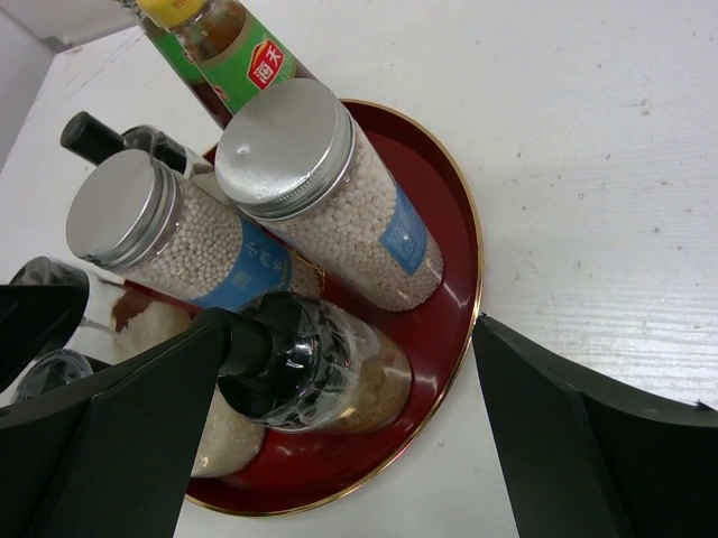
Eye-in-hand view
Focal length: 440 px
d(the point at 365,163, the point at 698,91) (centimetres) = 22.5
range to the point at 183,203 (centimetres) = 20.6
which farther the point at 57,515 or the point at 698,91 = point at 698,91
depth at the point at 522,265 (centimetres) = 26.8
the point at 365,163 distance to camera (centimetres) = 17.9
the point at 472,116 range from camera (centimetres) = 31.9
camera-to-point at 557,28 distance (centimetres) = 31.5
